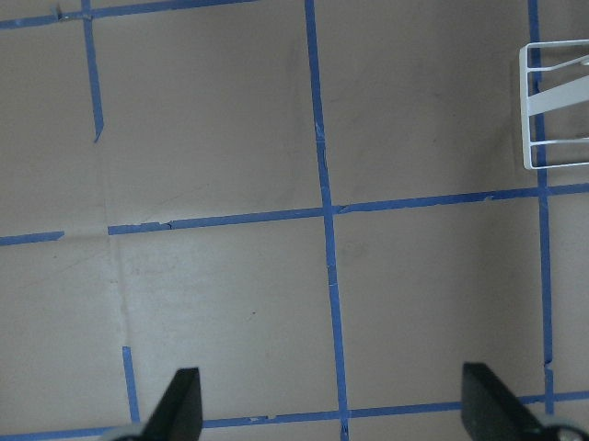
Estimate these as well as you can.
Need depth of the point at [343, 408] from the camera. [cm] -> Roughly 49.8 cm from the viewpoint.
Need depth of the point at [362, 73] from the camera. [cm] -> Roughly 46.5 cm from the viewpoint.
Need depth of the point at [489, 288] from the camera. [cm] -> Roughly 48.1 cm from the viewpoint.
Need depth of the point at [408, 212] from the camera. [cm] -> Roughly 47.6 cm from the viewpoint.
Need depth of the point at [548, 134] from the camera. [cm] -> Roughly 46.4 cm from the viewpoint.
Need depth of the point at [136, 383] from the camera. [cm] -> Roughly 50.2 cm from the viewpoint.
